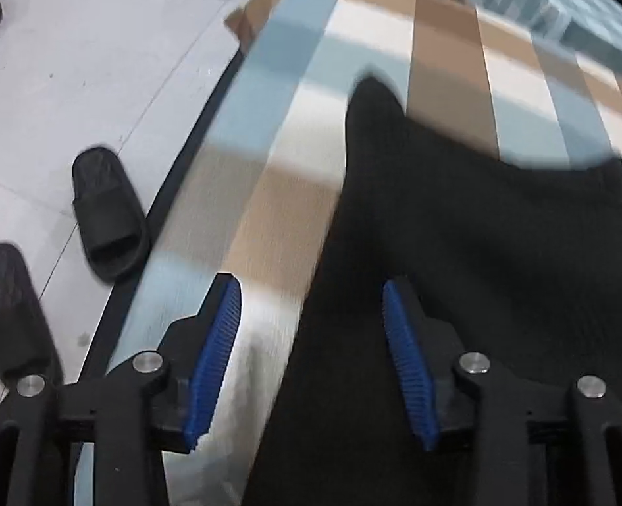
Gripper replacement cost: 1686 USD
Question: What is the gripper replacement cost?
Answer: 1686 USD

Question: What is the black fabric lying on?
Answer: The black fabric is lying on a checkered cloth surface.

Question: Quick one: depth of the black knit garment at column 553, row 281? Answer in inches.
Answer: 7.7

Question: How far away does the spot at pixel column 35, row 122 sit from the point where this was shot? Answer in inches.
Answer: 31.7

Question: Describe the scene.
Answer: A gripper with two blue-padded fingers is held over a black cloth item spread on a checkered surface in blue, brown, tan and white. To the left, black slippers rest on a pale tiled floor.

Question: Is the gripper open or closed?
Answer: The gripper is open, with its two blue pads apart.

